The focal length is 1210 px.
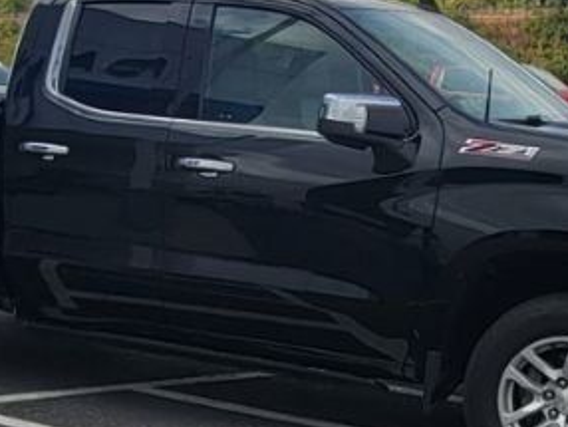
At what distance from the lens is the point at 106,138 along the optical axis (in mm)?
5347

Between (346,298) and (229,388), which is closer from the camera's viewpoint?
(346,298)

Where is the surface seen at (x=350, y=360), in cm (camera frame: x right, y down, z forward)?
(27, 61, 498)

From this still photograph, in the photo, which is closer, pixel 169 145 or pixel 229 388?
pixel 169 145

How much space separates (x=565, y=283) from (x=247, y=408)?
1.81 metres

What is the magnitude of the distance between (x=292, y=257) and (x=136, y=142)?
89 cm

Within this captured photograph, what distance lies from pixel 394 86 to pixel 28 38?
185cm

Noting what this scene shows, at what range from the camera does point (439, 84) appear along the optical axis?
4.97 metres

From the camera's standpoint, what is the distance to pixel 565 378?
4.54 meters

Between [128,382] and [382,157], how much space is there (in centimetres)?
217

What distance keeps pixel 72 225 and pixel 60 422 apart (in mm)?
901

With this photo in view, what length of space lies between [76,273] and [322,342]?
4.03ft

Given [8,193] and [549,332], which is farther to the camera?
[8,193]

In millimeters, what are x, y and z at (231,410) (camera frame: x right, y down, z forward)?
(-252, 940, 5769)

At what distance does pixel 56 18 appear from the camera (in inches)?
225

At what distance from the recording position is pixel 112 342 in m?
5.56

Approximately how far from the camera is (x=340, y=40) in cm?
504

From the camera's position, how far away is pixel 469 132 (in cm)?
472

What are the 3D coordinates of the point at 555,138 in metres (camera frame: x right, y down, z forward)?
(1.03, -0.29, 4.61)

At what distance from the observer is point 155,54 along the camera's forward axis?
5419 millimetres

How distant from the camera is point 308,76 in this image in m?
5.11
